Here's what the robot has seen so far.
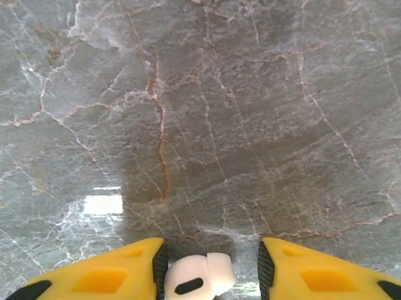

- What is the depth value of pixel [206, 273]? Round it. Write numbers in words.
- Three inches
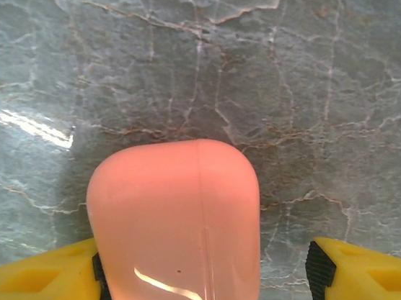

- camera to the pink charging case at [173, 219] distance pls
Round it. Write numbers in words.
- Three inches
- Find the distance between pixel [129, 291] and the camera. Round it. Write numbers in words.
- Three inches
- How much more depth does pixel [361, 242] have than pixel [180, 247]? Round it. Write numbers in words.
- One inch
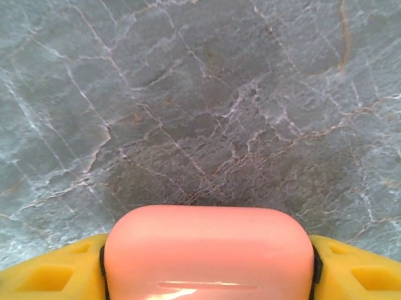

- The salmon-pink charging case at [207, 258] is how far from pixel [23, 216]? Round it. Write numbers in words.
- Three inches
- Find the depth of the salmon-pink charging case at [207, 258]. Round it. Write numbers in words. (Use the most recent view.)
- Three inches
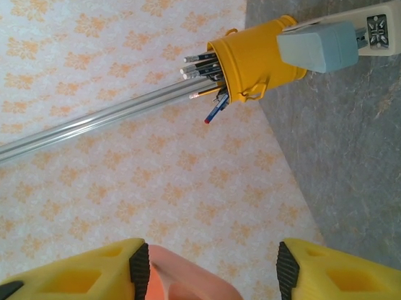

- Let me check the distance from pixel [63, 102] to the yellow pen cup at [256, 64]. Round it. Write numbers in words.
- Twenty inches
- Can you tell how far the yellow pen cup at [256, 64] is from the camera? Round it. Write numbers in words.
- Fourteen inches
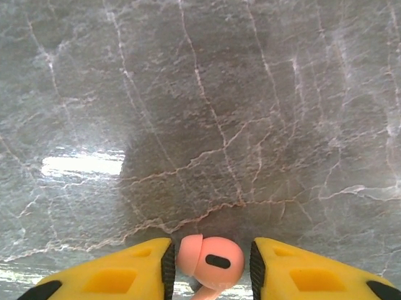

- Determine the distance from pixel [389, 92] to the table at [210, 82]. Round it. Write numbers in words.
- Two inches
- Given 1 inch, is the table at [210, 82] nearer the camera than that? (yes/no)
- No
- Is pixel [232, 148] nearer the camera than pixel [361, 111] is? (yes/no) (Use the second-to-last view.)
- No
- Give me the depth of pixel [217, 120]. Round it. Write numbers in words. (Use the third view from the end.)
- Four inches
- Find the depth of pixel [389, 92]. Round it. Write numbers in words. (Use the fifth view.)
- Three inches
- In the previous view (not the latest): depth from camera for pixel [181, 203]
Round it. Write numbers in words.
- Twenty-eight inches
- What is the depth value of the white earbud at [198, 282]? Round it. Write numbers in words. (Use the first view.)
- Three inches
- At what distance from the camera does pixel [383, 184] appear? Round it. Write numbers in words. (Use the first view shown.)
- Three inches
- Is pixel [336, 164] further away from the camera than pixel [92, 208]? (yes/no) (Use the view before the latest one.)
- No
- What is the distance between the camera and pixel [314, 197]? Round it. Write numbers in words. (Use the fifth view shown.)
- Four inches
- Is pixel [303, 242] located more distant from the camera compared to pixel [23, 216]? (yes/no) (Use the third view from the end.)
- No
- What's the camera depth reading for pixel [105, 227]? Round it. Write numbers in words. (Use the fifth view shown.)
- Four inches
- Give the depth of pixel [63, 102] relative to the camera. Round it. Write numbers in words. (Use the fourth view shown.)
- Twenty-seven inches
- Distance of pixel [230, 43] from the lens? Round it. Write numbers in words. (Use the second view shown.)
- Three inches
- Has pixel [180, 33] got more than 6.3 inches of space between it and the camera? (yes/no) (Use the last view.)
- No
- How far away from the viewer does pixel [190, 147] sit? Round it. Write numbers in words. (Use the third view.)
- Four inches
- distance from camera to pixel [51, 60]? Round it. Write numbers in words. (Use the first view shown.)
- Three inches
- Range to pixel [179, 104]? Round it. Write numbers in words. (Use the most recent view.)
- Three inches
